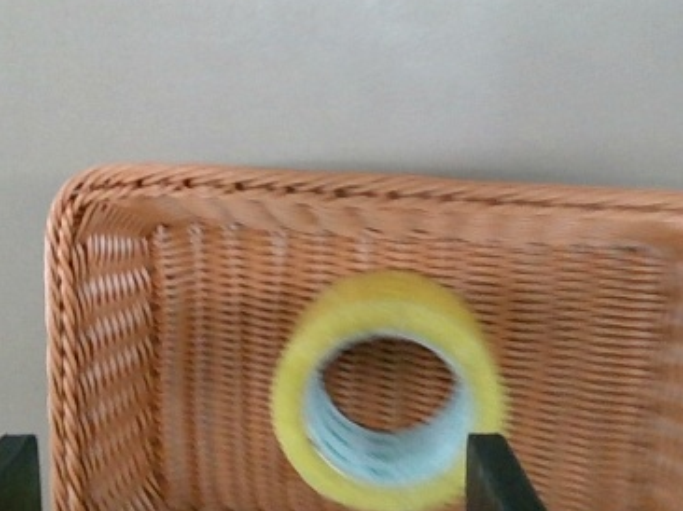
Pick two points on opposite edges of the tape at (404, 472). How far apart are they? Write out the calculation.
Physical size ≈ 12.4 cm
Edges: (323, 495), (452, 295)
Size in the image = √((452 - 323)² + (495 - 295)²) = 238 px
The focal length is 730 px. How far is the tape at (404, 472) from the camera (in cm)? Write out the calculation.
Depth = focal length × physical size / size in the image = 730 × 12.4 / 238 = 38.0 cm
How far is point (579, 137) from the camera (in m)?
0.377
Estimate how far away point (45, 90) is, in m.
0.405
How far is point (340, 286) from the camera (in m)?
0.391
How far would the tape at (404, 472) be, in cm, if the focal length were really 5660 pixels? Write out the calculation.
Depth = focal length × physical size / size in the image = 5660 × 12.4 / 238 = 294.9 cm
